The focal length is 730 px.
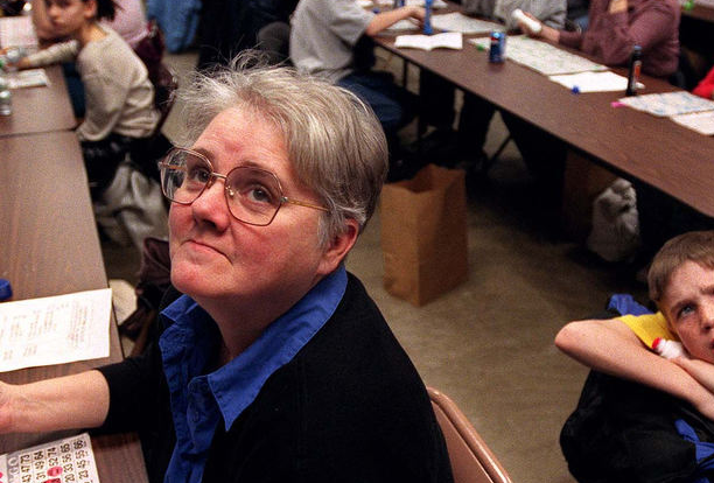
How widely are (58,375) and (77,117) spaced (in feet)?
7.65

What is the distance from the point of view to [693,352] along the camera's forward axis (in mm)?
1310

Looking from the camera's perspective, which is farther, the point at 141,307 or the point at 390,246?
the point at 390,246

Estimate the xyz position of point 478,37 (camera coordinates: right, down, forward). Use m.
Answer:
(0.67, -1.10, 3.97)

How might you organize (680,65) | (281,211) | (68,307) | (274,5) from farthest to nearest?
(274,5), (680,65), (68,307), (281,211)

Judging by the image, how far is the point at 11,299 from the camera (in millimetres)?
1551

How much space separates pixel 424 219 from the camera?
9.42 feet

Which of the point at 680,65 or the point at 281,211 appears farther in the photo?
the point at 680,65

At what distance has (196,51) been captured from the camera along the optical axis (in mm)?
6707

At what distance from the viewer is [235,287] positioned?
0.98m

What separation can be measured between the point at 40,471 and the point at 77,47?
8.06 ft

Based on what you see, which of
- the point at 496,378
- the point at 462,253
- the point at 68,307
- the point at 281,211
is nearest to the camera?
the point at 281,211

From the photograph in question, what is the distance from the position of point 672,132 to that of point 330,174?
1.86m

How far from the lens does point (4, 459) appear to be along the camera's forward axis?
112cm

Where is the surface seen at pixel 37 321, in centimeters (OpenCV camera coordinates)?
(-60, 15, 147)

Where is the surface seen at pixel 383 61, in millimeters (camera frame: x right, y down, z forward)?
(249, -1597, 6593)

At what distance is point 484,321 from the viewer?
2.92 metres

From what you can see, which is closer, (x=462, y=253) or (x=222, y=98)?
(x=222, y=98)

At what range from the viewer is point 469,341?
2798 mm

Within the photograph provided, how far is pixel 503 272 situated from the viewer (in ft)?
10.7

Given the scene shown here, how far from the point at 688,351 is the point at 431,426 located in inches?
25.7

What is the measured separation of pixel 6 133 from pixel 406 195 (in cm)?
136

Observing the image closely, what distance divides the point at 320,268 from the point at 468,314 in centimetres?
202
